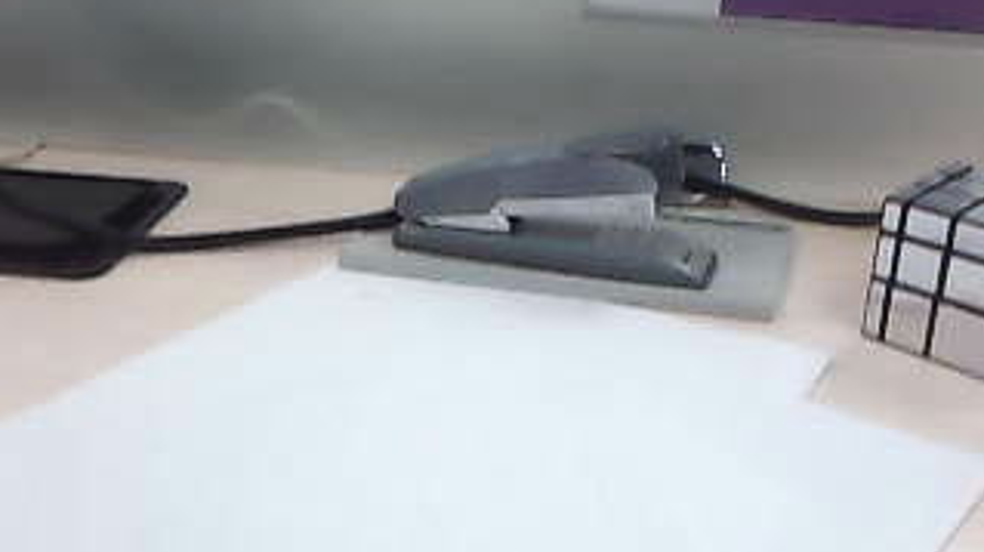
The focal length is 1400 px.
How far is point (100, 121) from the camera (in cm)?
70.3
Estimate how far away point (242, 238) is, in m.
0.600
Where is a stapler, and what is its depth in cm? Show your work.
Pixel: (578, 208)
Endpoints: (403, 187), (664, 208)
Apparent span = sqrt((664 - 403)^2 + (208 - 187)^2) = 262 px
Physical span ≈ 11.1 cm
Depth = focal length * physical span / apparent span = 1400 * 11.1 / 262 = 59.3 cm
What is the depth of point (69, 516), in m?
0.416
